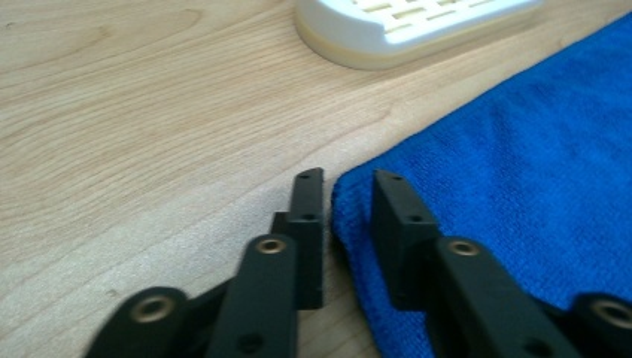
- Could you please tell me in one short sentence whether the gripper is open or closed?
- The gripper is partly open, with a gap between its jaws.
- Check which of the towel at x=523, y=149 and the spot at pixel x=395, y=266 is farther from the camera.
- Probably the towel at x=523, y=149.
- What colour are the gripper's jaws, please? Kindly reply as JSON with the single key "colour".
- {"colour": "black"}
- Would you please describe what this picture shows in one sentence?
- A black gripper has its jaws around the corner of a blue towel on a light wooden surface, with part of a white and cream slotted object behind it.
